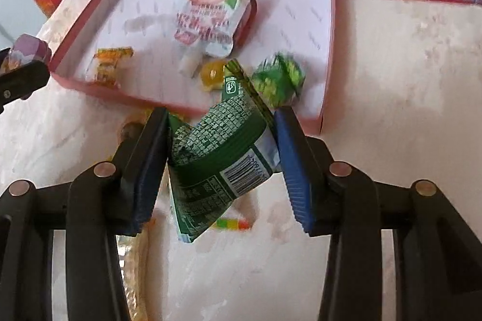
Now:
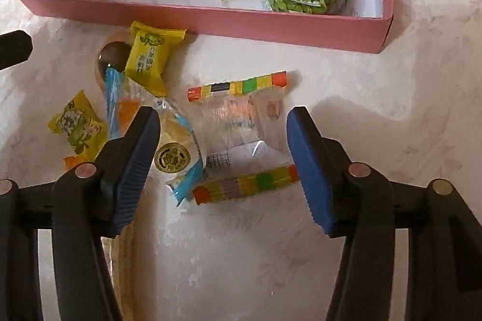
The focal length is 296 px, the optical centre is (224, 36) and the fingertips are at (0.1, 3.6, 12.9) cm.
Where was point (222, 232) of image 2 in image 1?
[207, 250]
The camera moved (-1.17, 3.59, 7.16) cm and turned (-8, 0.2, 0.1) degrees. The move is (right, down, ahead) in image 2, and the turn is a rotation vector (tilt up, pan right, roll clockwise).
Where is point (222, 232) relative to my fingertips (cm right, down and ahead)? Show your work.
Same point in image 1: (207, 250)
Lens distortion: too large to triangulate
Estimated depth ≈ 11.3 cm
Right of the camera ≈ -0.1 cm
Down from the camera ≈ 8.9 cm
From the fingertips = (right, down, depth) - fingertips = (-0.1, 8.9, 11.3) - (0.1, 3.6, 12.9) = (-0.2, 5.3, -1.6) cm
Between the fingers? no
